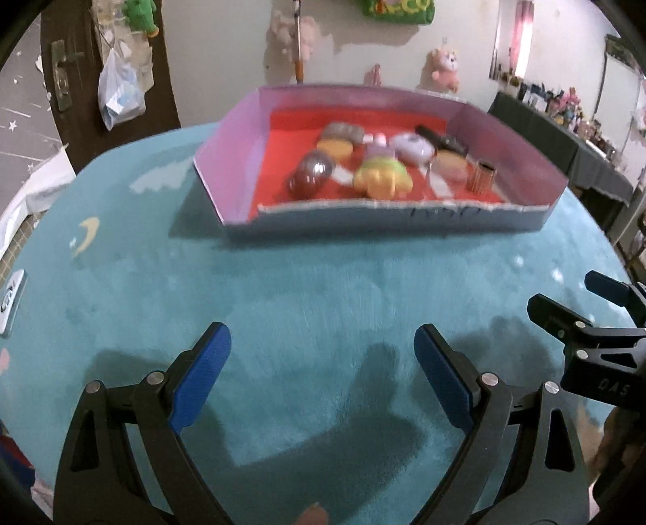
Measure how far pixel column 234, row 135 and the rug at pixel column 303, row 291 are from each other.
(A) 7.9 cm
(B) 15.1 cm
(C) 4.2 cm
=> (B)
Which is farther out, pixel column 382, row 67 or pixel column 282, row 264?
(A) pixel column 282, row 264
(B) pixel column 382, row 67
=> (B)
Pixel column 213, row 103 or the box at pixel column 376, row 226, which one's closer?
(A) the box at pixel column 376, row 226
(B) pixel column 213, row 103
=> (A)
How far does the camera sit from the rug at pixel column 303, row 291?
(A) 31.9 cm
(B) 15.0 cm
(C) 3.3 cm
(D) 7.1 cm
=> (B)
